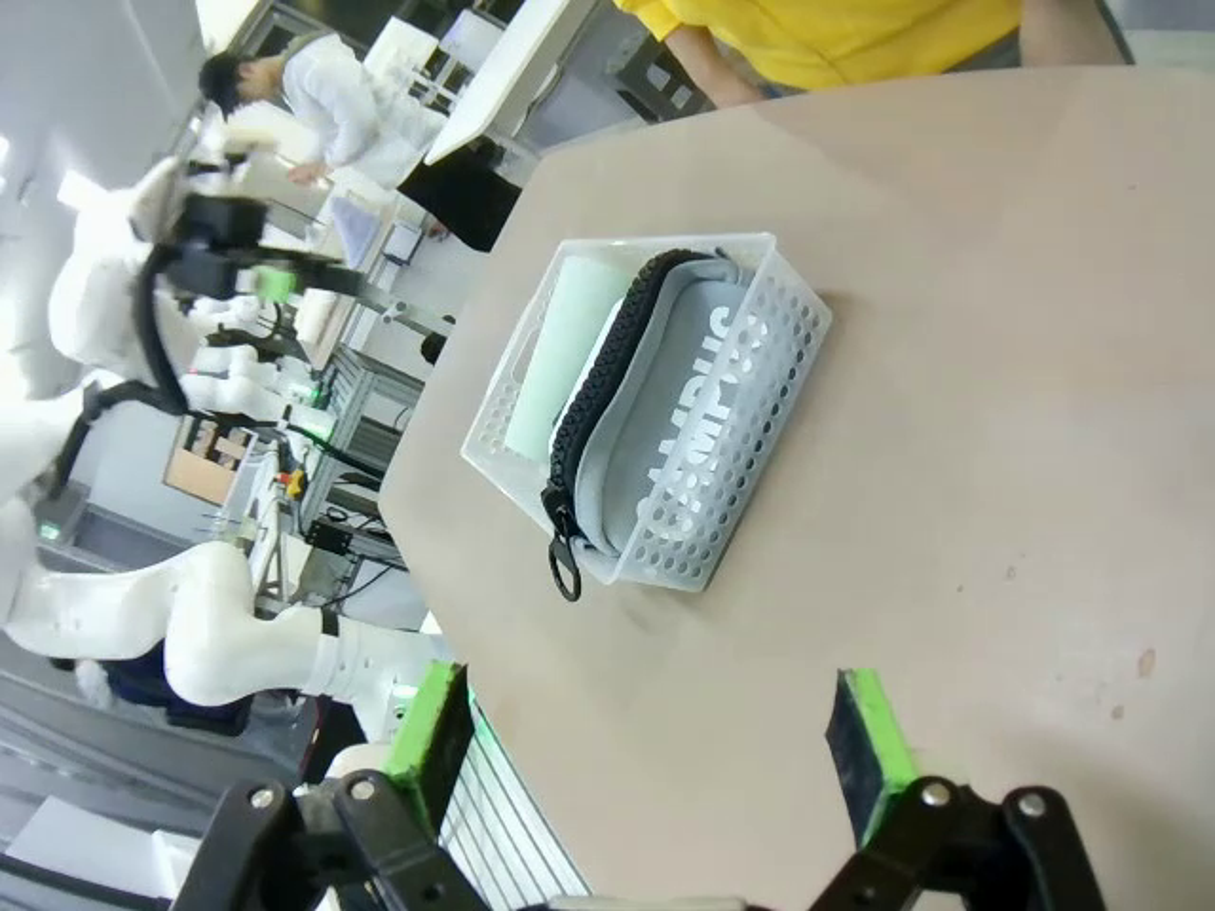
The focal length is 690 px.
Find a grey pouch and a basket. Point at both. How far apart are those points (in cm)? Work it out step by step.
Grey pouch: pixel (614, 427), depth ≈ 39.0 cm
Basket: pixel (724, 437), depth ≈ 37.9 cm
Difference across the image ≈ 6.1 cm
Depth difference = 39.0 − 37.9 = 1.1 cm
Distance = √(difference across the image² + depth difference²) = √(6.1² + 1.1²) = 6.2 cm
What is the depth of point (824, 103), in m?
0.480
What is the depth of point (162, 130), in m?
3.214
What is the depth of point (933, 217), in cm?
36.0
